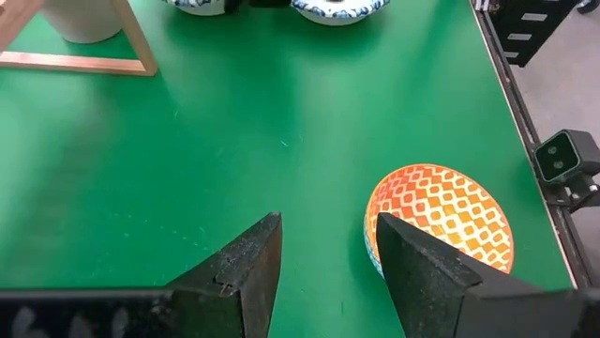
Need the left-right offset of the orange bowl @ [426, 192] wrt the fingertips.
right by 4.1 inches
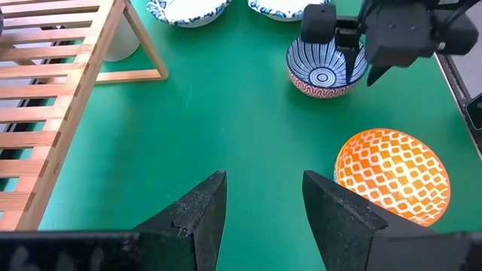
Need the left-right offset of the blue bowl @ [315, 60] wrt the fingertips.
right by 4.2 inches
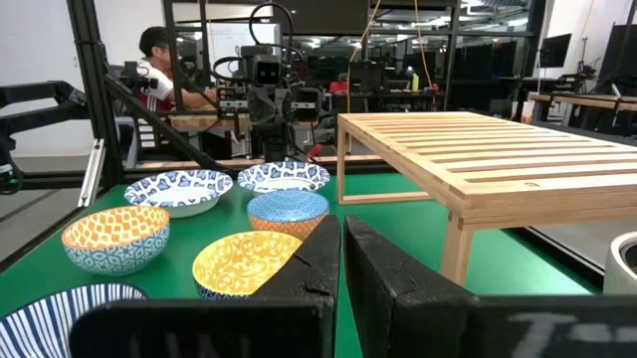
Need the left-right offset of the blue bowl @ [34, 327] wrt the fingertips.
left by 9.5 inches
